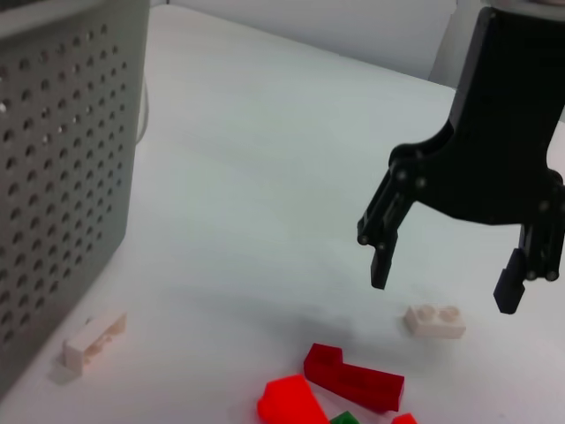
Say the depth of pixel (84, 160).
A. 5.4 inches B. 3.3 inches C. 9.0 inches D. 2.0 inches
C
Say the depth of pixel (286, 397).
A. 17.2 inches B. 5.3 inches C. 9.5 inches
C
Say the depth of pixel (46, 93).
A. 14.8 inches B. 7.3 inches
B
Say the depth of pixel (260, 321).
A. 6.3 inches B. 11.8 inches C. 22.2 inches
B
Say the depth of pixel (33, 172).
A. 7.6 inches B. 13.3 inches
A
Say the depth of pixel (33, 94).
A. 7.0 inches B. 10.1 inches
A
